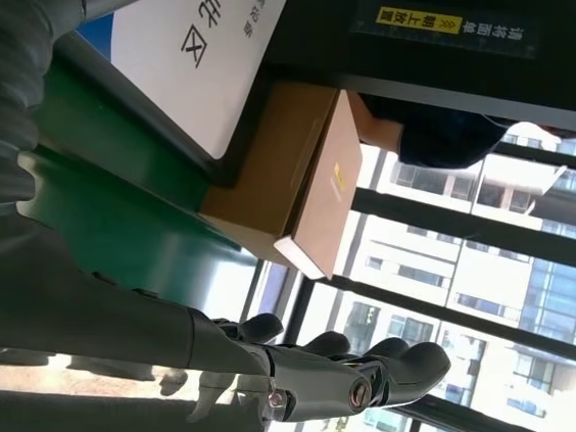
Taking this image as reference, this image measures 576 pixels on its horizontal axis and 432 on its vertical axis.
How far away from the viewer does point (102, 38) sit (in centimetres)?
34.0

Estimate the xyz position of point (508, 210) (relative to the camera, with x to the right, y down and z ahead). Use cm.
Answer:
(119.7, -2.9, 228.4)

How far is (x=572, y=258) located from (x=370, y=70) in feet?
6.972

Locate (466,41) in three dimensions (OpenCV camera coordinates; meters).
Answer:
(0.198, -0.194, 0.476)

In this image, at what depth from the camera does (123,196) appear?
0.485m

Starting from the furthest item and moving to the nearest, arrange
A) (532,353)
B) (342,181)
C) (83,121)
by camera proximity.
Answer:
1. (532,353)
2. (342,181)
3. (83,121)

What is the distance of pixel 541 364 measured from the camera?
1996 millimetres

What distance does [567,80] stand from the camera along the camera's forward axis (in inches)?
16.96

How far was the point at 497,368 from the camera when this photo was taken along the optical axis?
206.3 cm

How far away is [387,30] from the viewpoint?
50.9 centimetres

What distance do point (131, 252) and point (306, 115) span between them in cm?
26.4

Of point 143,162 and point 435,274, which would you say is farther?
point 435,274

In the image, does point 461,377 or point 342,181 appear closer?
point 342,181

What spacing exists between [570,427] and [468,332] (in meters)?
0.612

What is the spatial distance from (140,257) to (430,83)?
1.279ft

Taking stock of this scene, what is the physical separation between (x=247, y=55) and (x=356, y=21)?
0.136 m

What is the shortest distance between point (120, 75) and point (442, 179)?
2341 mm

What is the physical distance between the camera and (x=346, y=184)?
663 millimetres

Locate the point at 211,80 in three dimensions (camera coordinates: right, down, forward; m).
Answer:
(-0.077, -0.139, 0.467)

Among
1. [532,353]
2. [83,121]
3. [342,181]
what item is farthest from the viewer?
[532,353]

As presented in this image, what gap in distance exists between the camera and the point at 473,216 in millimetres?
2335

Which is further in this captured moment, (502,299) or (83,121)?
(502,299)

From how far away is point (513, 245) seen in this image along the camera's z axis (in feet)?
7.263
